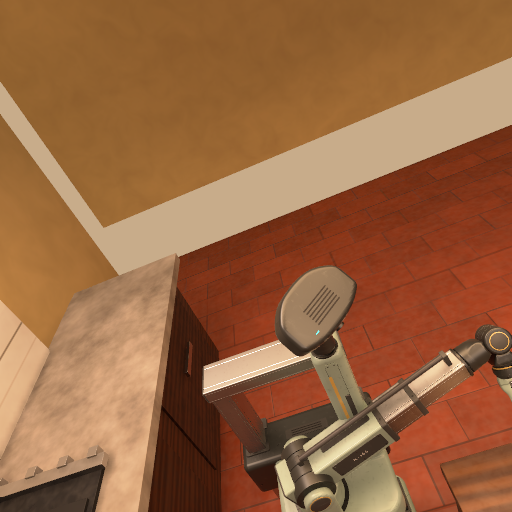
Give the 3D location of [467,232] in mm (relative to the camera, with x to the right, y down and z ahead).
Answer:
(1642, -182, 3181)

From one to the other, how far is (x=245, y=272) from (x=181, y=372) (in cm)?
173.4

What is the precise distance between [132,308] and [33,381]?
606 millimetres

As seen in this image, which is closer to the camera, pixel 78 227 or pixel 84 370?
pixel 84 370

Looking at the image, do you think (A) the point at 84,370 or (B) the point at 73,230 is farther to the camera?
(B) the point at 73,230

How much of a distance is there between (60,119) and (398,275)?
4.819 metres

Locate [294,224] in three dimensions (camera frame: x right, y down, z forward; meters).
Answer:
(0.401, -0.328, 4.270)

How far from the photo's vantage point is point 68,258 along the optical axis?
11.200 feet

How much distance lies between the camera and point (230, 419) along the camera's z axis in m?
1.254

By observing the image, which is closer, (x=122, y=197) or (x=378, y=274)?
(x=378, y=274)

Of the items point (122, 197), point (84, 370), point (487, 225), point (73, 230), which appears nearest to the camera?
point (84, 370)

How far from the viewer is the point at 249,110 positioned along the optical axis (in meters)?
5.633

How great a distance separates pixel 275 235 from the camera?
13.916 feet

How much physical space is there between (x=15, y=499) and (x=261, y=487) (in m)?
0.946

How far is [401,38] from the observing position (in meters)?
5.317

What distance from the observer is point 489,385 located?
2185 mm

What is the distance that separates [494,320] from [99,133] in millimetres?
5202

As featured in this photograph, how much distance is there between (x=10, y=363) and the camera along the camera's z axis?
201.5 centimetres

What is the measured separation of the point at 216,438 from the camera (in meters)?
2.410

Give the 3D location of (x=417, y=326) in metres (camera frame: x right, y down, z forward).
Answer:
(1.049, 0.458, 2.663)

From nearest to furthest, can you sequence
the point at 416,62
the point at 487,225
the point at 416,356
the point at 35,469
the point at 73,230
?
the point at 35,469 → the point at 416,356 → the point at 487,225 → the point at 73,230 → the point at 416,62

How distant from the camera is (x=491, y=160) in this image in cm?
382.4

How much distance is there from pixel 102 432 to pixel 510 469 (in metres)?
1.438
